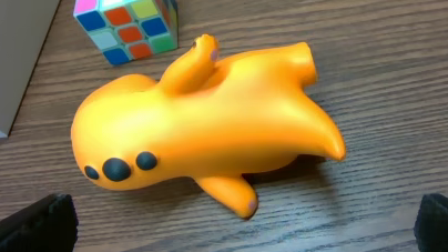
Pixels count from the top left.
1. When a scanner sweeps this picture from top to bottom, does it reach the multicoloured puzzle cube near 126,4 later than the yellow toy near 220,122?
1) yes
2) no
2
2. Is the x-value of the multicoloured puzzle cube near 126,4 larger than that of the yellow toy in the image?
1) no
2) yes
1
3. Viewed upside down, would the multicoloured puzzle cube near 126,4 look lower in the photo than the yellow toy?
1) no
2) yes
2
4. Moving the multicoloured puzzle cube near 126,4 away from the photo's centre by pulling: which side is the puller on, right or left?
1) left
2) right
1
